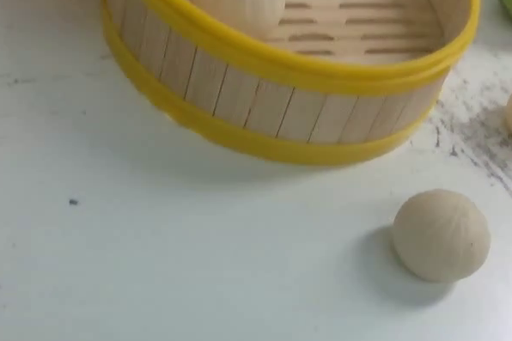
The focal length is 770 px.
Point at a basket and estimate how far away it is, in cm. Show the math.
Pixel: (315, 95)
Opposite edges: (121, 66), (452, 66)
Size in pixels = 452 − 121 = 331 px
Actual size ≈ 18.8 cm
Distance from the camera = focal length × actual size / size in pixels = 770 × 18.8 / 331 = 43.7 cm
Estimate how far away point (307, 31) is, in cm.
47.5
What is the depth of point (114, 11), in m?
0.446
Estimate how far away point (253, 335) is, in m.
0.377
